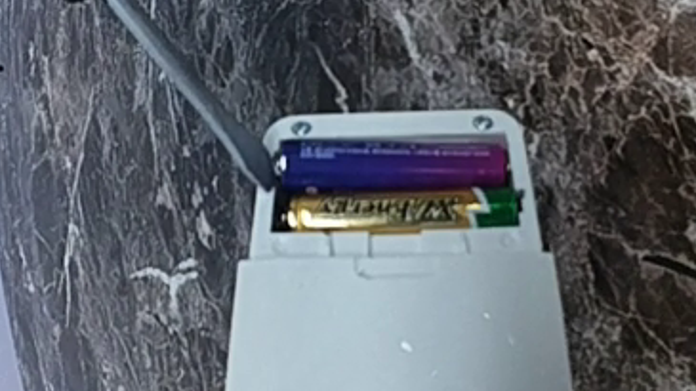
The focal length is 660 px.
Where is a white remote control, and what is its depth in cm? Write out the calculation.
Position in the image: (395, 378)
Edges: (227, 357), (567, 357)
Apparent span = 567 - 227 = 340 px
Real span ~ 5.3 cm
Distance from the camera = focal length * real span / apparent span = 660 * 5.3 / 340 = 10.3 cm
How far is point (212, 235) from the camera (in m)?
0.260
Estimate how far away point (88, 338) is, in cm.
36.6
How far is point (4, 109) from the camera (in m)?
0.471
